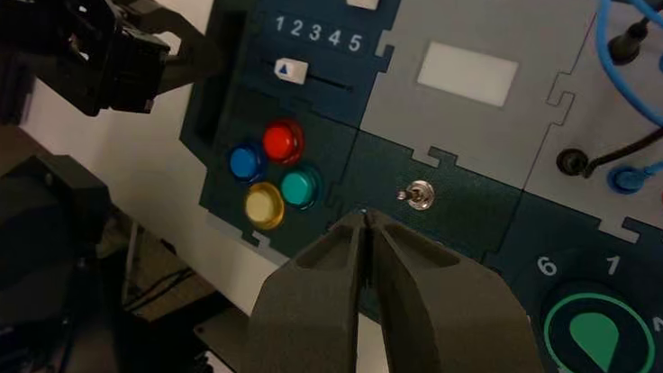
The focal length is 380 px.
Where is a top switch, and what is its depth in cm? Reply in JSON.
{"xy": [419, 196], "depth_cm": 22.3}
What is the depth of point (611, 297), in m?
0.167
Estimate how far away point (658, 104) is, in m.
0.175
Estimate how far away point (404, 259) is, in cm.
9.2
